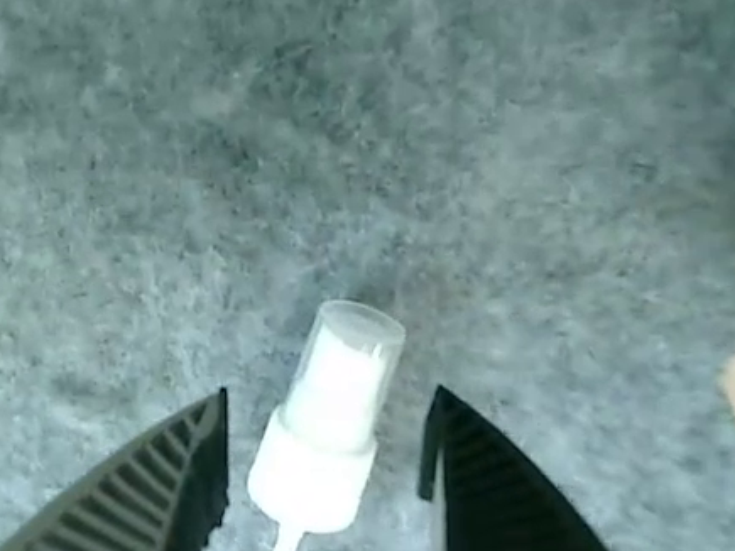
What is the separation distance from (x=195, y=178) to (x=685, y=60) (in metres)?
0.089

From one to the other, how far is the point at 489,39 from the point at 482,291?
4.7 centimetres

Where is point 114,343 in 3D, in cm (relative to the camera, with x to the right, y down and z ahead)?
(-5.3, 1.4, 15.8)

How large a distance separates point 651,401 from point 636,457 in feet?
0.046

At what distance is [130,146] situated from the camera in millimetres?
142

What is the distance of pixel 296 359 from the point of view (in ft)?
0.520

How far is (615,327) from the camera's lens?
0.156 meters

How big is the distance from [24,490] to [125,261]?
66 millimetres

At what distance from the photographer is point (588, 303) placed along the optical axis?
0.154 m

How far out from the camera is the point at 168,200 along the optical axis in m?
0.146

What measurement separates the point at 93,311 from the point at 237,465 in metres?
0.047

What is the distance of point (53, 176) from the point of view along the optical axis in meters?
0.144

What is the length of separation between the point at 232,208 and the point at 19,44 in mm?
48

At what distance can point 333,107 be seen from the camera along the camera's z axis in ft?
0.457

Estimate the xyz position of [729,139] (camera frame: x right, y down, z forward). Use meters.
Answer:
(0.064, -0.024, 0.142)

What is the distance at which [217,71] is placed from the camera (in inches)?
5.38

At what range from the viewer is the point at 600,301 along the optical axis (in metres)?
0.154

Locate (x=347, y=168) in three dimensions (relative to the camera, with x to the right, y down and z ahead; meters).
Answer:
(-0.004, -0.020, 0.144)
